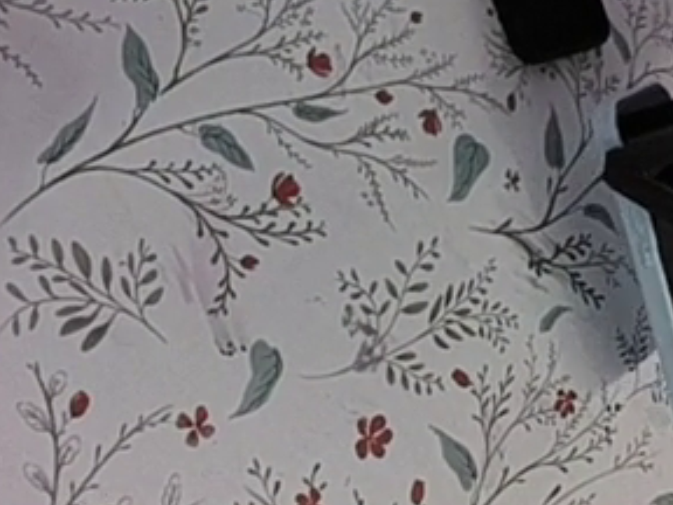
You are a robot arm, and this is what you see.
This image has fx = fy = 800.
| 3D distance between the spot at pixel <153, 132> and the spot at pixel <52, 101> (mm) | 35 |
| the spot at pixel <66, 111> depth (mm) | 241 |
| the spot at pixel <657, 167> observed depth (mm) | 284 |
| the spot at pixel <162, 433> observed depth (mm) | 243 |
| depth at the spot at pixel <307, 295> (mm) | 280 |
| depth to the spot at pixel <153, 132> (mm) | 256 |
